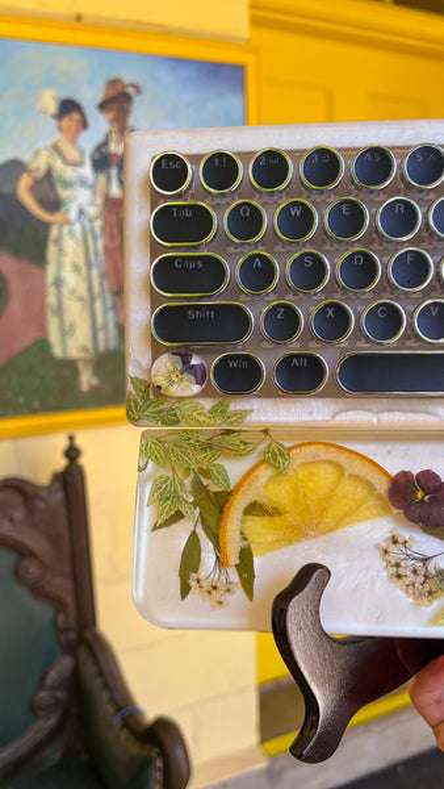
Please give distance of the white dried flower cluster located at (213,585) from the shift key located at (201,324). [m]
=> 0.100
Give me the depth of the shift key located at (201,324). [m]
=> 0.319
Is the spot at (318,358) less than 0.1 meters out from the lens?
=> no
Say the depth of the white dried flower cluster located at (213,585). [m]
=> 0.321
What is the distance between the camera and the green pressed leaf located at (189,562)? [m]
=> 0.323
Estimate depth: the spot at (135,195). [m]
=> 0.324
